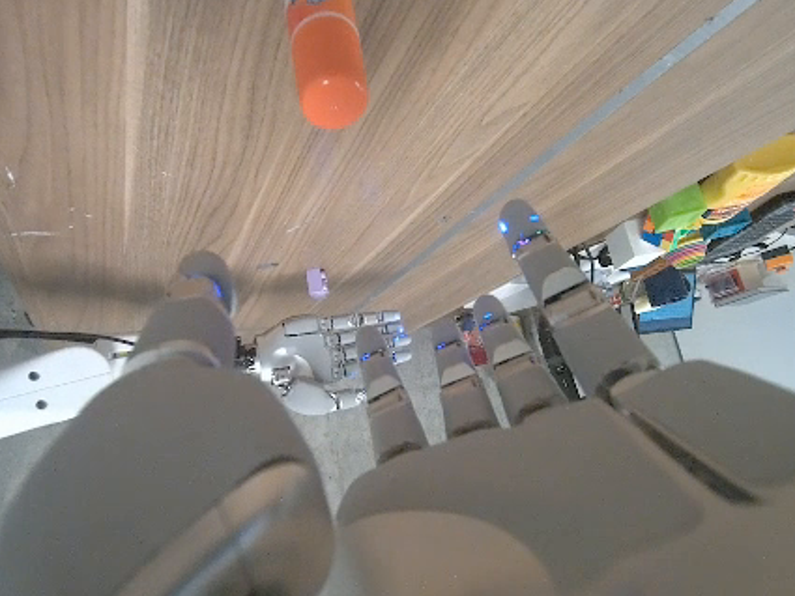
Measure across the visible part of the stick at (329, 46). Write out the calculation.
Actual span: about 2.5 cm
Endpoints: (290, 52), (359, 42)
Apparent span = sqrt((359 - 290)^2 + (52 - 42)^2) = 70 px
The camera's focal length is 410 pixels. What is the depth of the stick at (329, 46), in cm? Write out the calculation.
Distance = focal length * actual span / apparent span = 410 * 2.5 / 70 = 14.6 cm
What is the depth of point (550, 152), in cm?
40.2
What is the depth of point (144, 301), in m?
0.561
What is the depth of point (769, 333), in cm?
173.2
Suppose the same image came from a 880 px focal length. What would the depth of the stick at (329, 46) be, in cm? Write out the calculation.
Distance = focal length * actual span / apparent span = 880 * 2.5 / 70 = 31.4 cm
